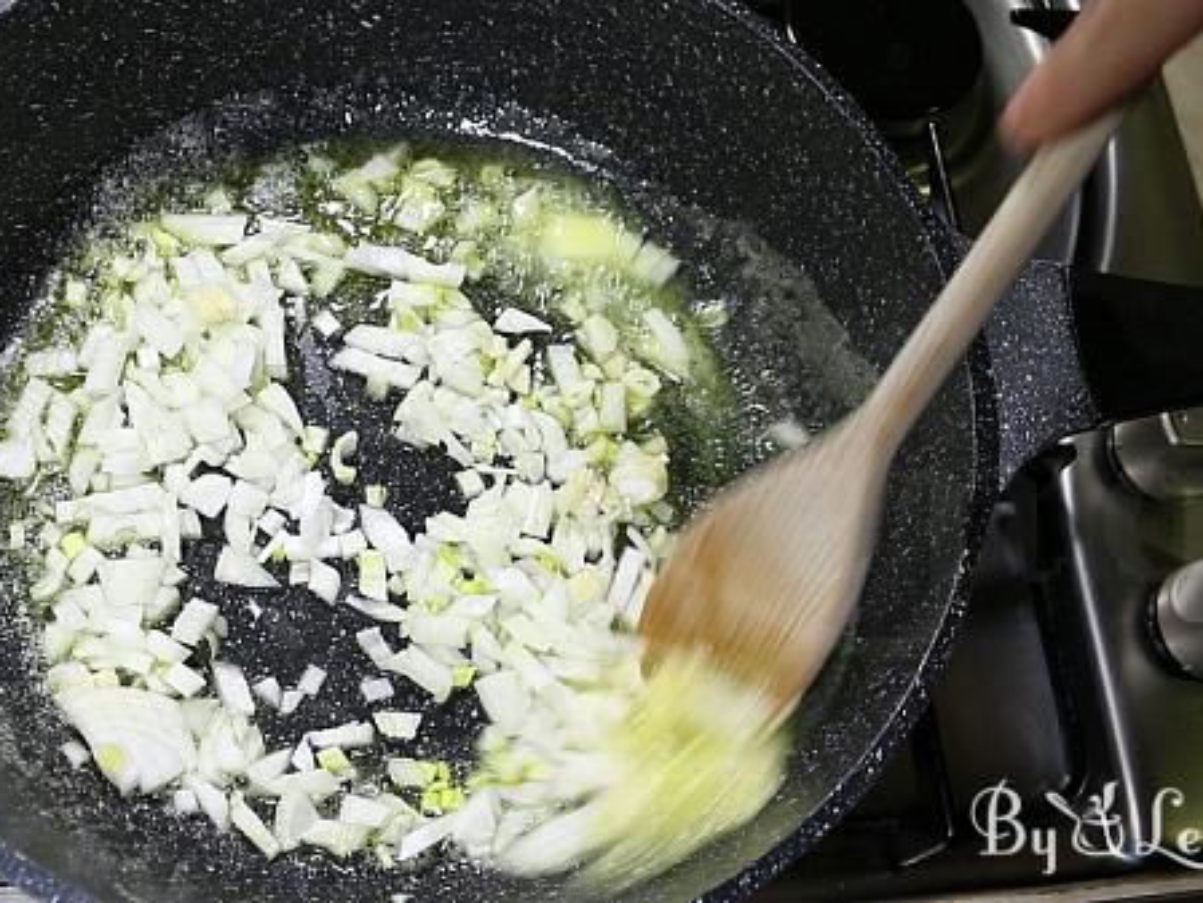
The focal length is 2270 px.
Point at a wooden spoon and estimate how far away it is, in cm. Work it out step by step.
Pixel: (839, 478)
Edge pixels: (711, 655), (1113, 113)
Apparent size = √((1113 - 711)² + (655 - 113)²) = 675 px
Physical size ≈ 16.5 cm
Distance from the camera = focal length × physical size / apparent size = 2270 × 16.5 / 675 = 55.5 cm
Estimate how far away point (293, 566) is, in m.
0.644
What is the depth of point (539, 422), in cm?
66.3
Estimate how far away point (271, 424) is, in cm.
65.8
